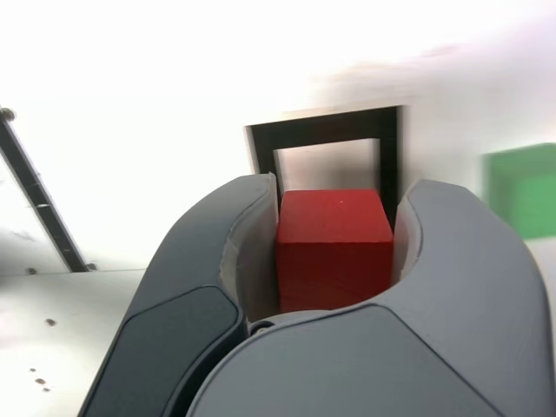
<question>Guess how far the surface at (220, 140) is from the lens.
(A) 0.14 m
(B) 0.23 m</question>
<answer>(B) 0.23 m</answer>
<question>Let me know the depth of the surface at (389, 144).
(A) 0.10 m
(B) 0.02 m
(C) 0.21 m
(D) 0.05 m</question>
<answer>(C) 0.21 m</answer>
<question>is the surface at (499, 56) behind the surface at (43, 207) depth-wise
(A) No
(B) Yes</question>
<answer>(A) No</answer>
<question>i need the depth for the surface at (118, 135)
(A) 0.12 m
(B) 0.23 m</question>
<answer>(B) 0.23 m</answer>
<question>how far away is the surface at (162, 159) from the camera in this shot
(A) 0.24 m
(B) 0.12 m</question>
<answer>(A) 0.24 m</answer>
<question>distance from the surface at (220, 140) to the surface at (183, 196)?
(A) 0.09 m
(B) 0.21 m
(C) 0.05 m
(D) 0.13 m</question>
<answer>(C) 0.05 m</answer>
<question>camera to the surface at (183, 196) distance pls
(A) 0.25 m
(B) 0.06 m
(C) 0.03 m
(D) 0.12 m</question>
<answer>(A) 0.25 m</answer>
